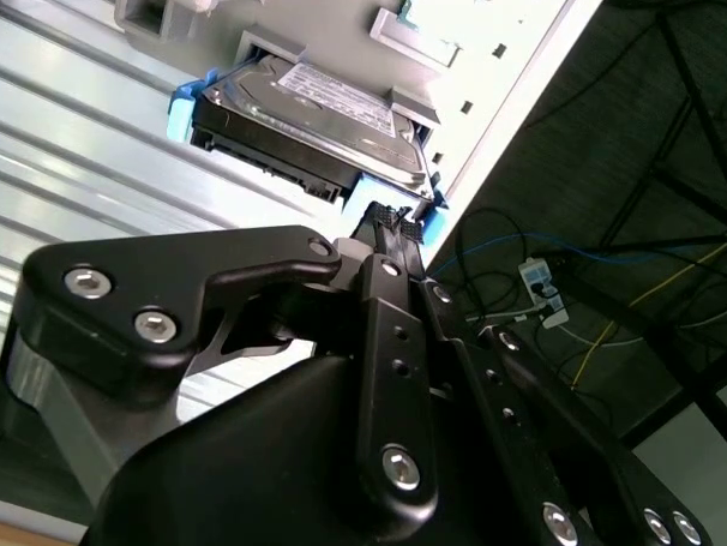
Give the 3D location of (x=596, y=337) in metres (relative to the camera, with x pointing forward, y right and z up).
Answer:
(1.388, 0.681, -0.189)

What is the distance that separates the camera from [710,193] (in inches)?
45.68

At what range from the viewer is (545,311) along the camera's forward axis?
133.8 centimetres

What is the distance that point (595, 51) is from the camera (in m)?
1.027

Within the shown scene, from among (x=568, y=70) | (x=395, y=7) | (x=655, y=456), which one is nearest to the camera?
(x=395, y=7)

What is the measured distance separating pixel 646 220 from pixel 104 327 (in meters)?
1.356

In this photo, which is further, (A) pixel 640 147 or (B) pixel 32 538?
(A) pixel 640 147

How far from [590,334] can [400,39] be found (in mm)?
1309

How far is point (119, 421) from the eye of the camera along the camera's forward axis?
0.222 feet

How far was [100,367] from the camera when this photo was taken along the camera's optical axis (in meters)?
0.068

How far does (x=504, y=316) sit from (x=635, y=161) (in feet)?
1.713

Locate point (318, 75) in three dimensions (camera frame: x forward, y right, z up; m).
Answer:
(0.274, -0.026, 0.115)

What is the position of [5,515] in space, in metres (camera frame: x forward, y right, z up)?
(0.823, -0.633, -0.429)

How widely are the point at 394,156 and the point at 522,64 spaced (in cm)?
16.3

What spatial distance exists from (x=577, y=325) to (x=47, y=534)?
1.334m

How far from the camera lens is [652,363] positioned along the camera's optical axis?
1426 mm

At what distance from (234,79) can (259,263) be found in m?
0.128

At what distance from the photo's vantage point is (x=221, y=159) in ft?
1.125

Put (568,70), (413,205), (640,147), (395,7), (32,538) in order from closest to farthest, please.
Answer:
(413,205)
(395,7)
(32,538)
(568,70)
(640,147)

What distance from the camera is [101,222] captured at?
14.56 inches

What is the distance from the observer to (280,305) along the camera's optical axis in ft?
0.354

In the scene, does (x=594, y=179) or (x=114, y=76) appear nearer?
(x=114, y=76)

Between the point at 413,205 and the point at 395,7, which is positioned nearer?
the point at 413,205
